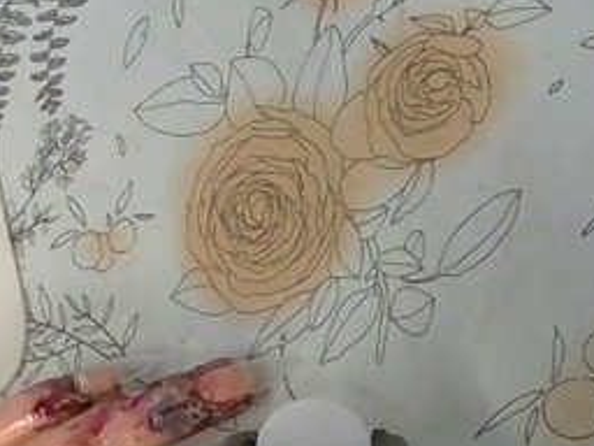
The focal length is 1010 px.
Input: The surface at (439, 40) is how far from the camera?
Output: 19.9 cm, roughly.
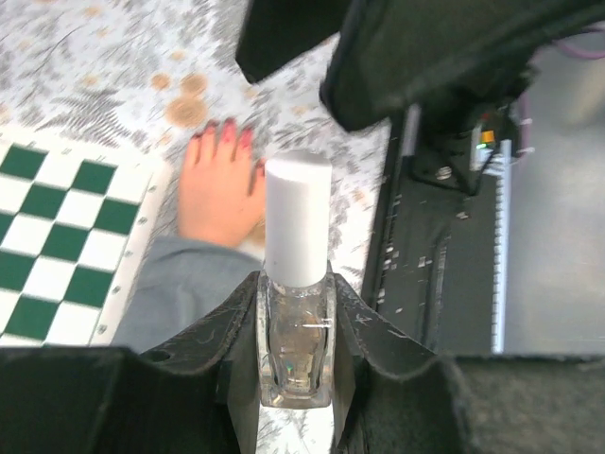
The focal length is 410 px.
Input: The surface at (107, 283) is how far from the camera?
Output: 37.9 cm, roughly.
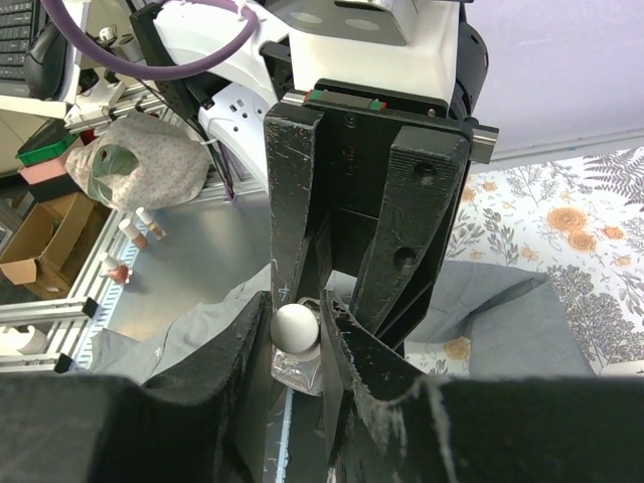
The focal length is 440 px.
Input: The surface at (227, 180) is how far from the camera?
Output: 82.4 cm, roughly.
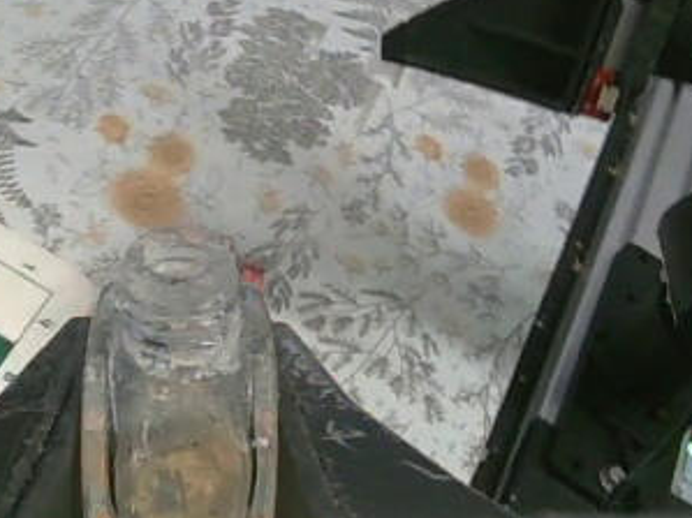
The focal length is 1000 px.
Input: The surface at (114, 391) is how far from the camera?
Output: 10.8 cm, roughly.
